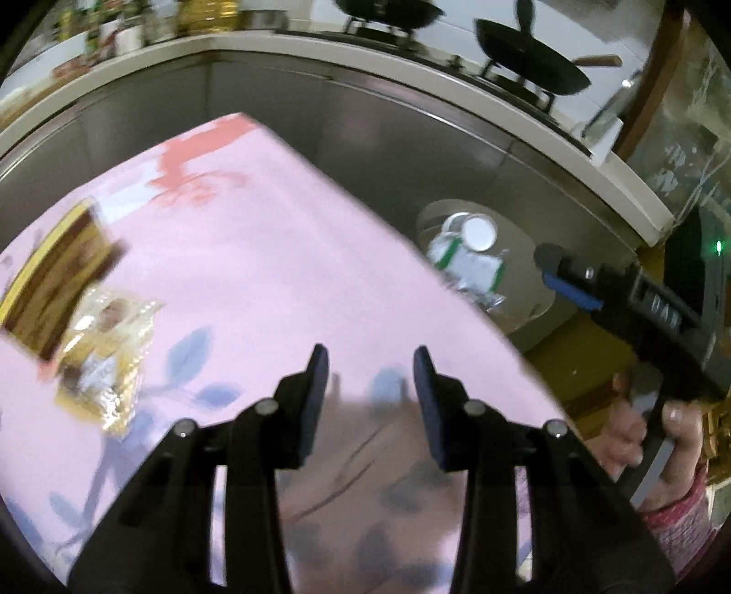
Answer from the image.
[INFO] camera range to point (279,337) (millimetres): 177
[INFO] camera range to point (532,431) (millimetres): 68
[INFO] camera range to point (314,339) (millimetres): 183
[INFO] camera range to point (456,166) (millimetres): 480
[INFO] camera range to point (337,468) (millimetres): 141
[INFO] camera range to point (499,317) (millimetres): 289
